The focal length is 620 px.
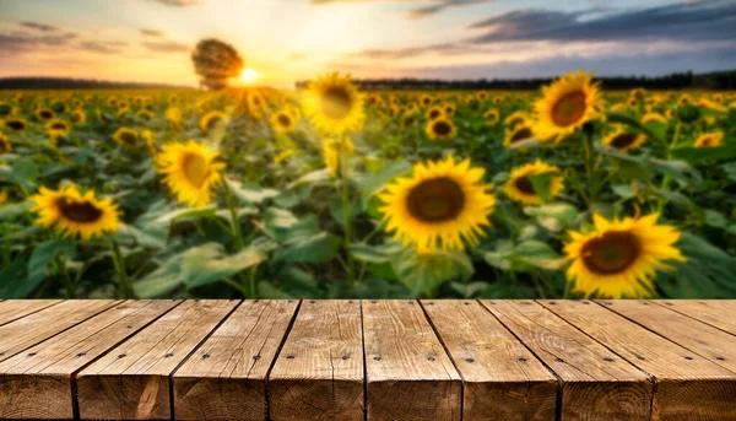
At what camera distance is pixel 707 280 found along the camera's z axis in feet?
5.35

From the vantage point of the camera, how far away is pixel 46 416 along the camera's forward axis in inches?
40.7

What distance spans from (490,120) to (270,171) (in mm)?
3122

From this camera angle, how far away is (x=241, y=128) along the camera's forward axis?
18.5ft

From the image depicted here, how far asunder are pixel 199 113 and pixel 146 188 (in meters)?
3.36

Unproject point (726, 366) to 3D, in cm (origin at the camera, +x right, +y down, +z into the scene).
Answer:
(60, 26, 104)

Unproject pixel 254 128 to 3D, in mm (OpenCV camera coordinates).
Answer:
(-963, -698, 5273)

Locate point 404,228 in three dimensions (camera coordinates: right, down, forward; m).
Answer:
(0.11, 0.06, 1.89)

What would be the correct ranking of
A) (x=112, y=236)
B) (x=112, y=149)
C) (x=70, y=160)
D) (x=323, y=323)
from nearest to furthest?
(x=323, y=323) → (x=112, y=236) → (x=70, y=160) → (x=112, y=149)

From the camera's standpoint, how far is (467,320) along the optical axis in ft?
4.31

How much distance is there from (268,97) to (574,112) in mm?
3422

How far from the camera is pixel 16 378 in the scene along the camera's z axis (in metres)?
1.01

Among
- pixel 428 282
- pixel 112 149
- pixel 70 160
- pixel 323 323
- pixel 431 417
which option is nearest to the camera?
pixel 431 417

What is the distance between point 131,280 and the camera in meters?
2.34

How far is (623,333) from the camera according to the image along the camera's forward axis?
1.25 metres

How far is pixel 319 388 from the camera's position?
3.17 ft

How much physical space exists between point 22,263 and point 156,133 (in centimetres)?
390

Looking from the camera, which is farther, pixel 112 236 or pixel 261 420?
pixel 112 236

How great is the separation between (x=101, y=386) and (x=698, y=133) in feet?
12.4

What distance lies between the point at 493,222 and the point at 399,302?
4.93 ft

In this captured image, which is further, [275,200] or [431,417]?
[275,200]

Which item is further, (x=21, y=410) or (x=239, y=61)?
(x=239, y=61)

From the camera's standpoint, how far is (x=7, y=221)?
2.66m
